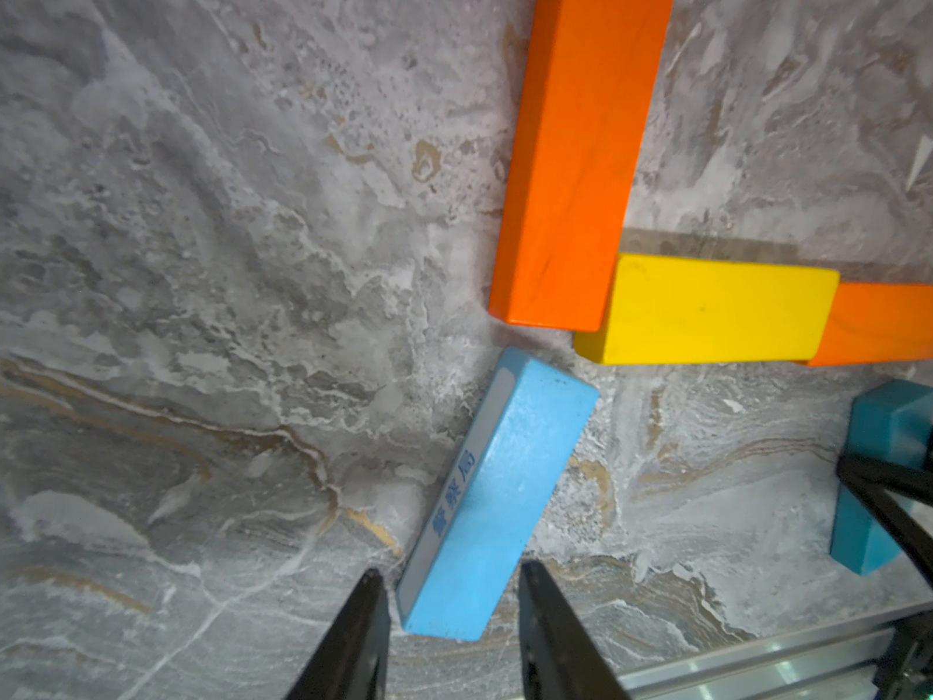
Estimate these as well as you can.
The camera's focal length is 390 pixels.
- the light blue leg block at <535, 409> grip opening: 3.1 cm
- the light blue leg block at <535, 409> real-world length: 8.5 cm
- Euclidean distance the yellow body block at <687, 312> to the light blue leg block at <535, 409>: 5.3 cm
